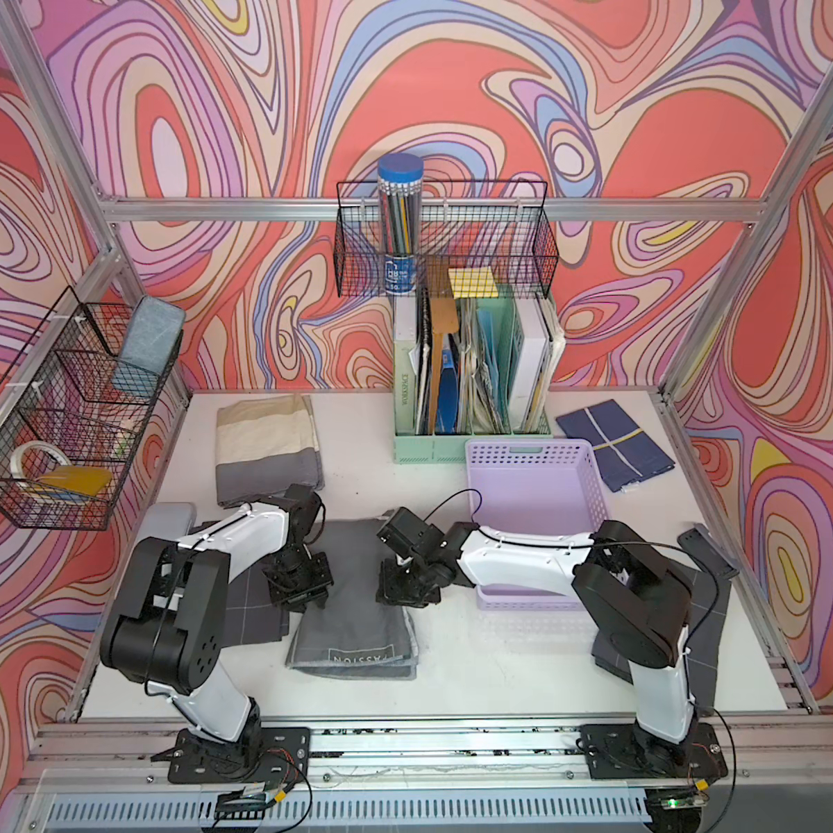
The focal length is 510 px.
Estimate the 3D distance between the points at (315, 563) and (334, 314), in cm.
54.8
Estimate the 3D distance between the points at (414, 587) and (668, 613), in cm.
37.3
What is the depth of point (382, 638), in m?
0.85
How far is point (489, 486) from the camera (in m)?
1.07
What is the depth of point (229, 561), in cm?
50.3
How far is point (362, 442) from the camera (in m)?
1.12
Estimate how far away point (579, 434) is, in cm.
114.3
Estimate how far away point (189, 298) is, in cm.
106.8
